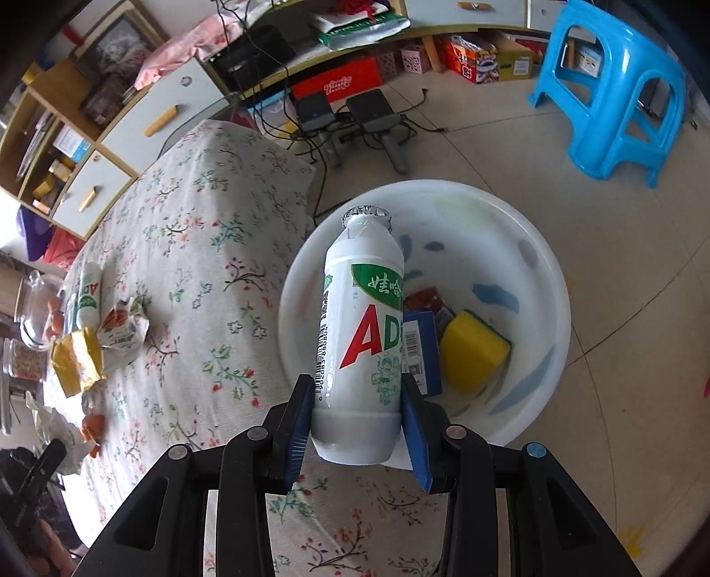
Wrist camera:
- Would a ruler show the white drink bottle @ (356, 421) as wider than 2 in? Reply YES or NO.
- NO
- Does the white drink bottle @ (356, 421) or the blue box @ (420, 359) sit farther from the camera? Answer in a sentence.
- Seen from the camera, of the white drink bottle @ (356, 421) and the blue box @ (420, 359) the further one is the blue box.
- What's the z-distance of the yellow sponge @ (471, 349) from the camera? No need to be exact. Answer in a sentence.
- From the viewpoint of this photo, the yellow sponge @ (471, 349) is 9 in away.
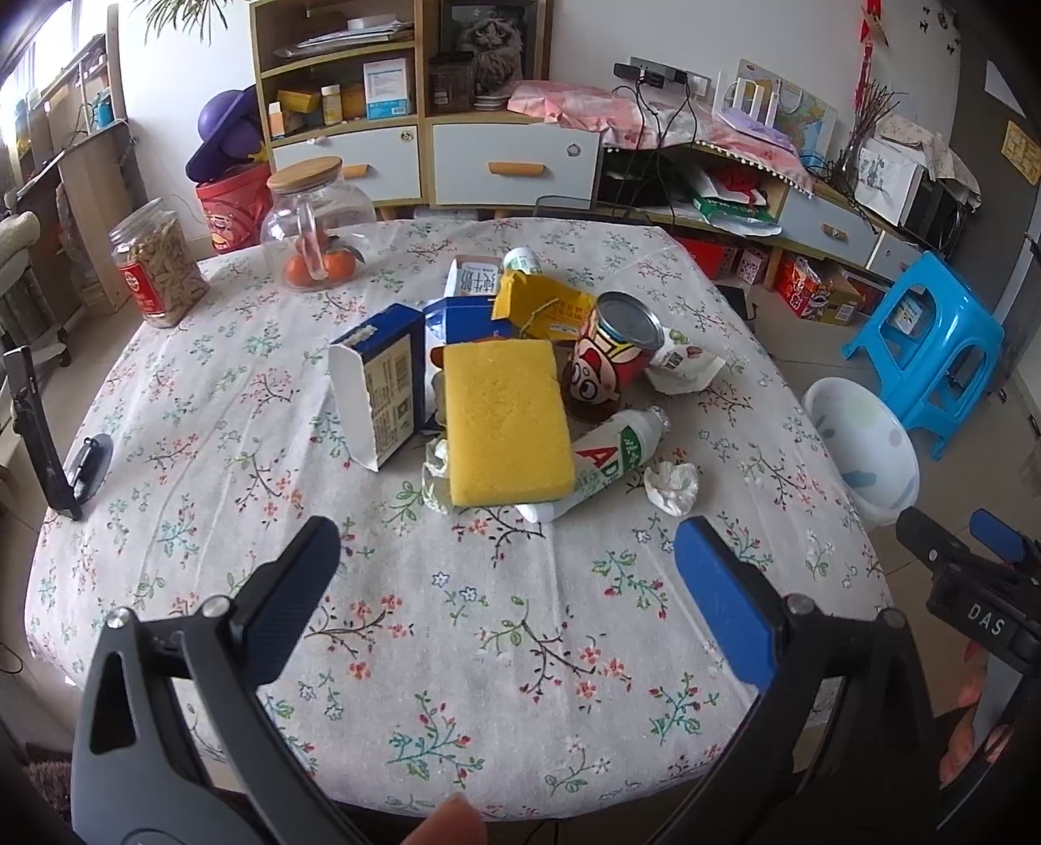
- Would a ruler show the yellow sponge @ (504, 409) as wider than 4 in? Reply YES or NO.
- NO
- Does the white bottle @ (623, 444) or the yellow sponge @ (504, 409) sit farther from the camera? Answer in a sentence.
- Seen from the camera, of the white bottle @ (623, 444) and the yellow sponge @ (504, 409) the further one is the white bottle.
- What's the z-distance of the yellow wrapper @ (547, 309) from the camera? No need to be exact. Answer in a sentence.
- From the viewpoint of this photo, the yellow wrapper @ (547, 309) is 12 in away.
